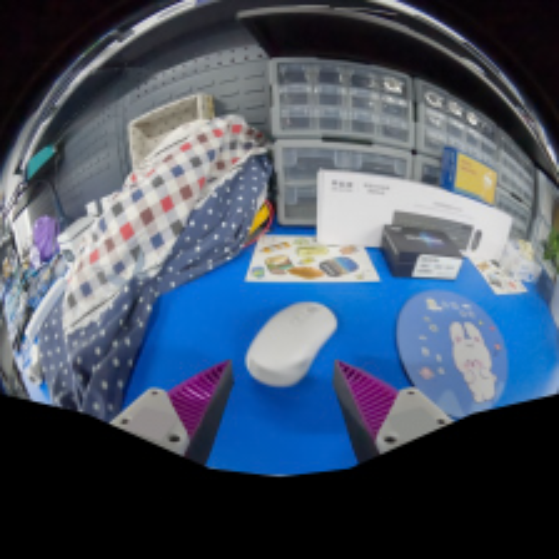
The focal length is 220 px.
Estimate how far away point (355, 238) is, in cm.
39.1
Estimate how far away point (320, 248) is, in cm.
40.2
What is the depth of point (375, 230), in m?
0.374
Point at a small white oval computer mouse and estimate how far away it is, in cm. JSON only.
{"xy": [288, 345], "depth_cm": 20.9}
